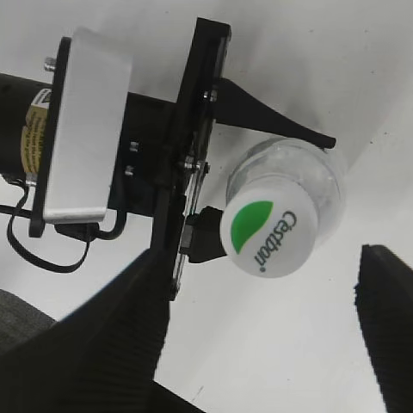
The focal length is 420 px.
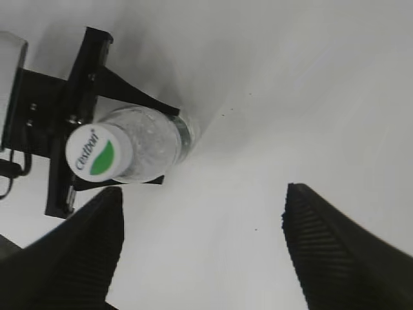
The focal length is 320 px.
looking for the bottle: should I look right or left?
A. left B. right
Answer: A. left
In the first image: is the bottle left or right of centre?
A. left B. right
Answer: B. right
